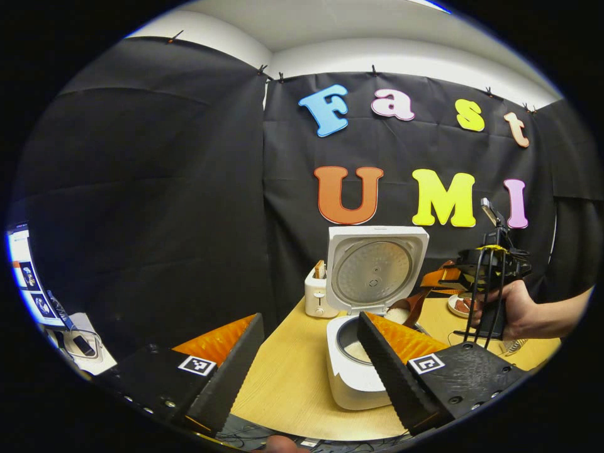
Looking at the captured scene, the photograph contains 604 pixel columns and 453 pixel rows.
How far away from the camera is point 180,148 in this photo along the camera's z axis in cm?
59.0

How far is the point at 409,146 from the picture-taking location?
76.7 centimetres

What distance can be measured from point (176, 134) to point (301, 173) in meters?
0.597

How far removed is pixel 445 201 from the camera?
744 millimetres

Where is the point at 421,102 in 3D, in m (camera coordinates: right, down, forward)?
(0.595, -0.721, 0.694)

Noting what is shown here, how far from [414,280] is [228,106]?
3.384 ft

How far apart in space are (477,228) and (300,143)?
100.2 cm

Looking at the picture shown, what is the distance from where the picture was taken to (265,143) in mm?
927

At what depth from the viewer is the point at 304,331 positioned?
0.543 metres

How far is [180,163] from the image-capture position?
0.603 m

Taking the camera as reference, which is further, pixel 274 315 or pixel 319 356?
pixel 274 315

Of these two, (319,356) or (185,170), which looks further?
(185,170)

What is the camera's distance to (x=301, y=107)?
2.889 feet

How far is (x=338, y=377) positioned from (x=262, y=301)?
0.776 m

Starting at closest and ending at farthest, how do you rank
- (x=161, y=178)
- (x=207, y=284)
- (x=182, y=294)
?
(x=161, y=178), (x=182, y=294), (x=207, y=284)

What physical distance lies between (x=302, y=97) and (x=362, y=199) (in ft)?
2.327

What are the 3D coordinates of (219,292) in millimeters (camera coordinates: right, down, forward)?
(-347, 313, 750)

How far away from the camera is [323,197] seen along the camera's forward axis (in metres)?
0.909

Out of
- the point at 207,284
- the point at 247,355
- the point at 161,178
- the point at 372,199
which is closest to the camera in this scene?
the point at 247,355

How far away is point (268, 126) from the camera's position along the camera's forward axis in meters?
0.919

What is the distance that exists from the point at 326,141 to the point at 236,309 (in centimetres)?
98.1

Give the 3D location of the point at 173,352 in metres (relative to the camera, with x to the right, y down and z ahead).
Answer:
(-0.068, 0.073, 0.067)

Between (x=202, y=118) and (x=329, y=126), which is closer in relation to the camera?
(x=202, y=118)
